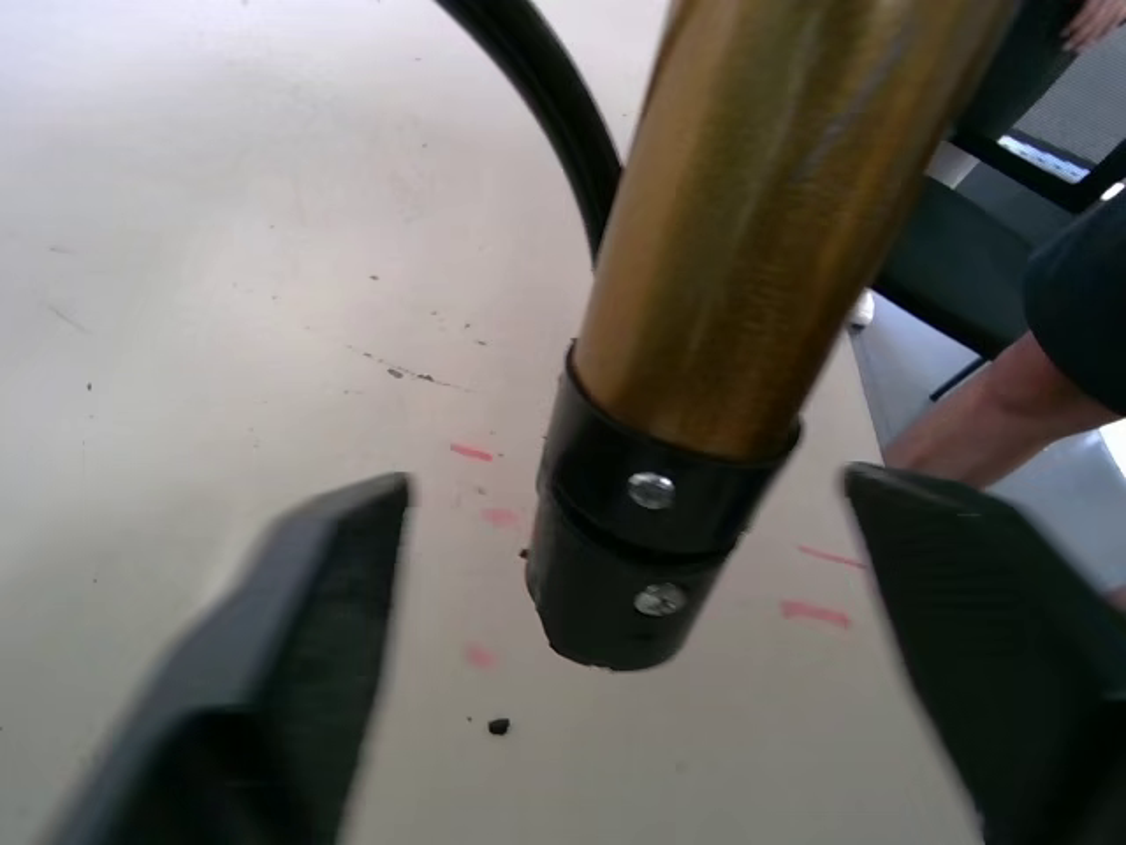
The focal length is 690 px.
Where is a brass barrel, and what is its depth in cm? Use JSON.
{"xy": [796, 118], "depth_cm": 6.6}
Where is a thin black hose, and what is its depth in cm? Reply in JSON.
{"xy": [511, 30], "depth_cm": 8.1}
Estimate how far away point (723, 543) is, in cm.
9.2
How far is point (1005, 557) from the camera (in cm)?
7.1
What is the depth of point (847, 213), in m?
0.071
